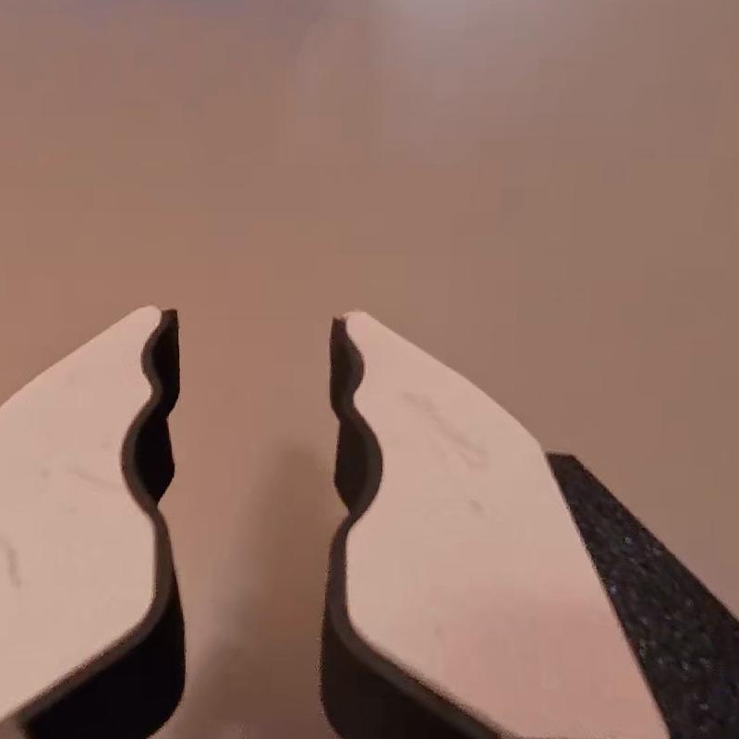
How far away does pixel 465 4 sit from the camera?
1.004 feet

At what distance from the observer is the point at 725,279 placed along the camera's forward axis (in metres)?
0.255

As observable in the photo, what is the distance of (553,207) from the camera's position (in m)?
0.262

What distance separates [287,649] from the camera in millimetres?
186

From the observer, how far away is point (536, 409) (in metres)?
0.226

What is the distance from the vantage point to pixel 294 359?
0.225m

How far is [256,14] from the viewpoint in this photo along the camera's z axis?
0.964 feet

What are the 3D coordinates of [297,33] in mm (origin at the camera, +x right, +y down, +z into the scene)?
(-31, -131, 291)

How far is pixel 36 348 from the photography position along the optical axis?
8.52 inches

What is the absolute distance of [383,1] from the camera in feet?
0.994
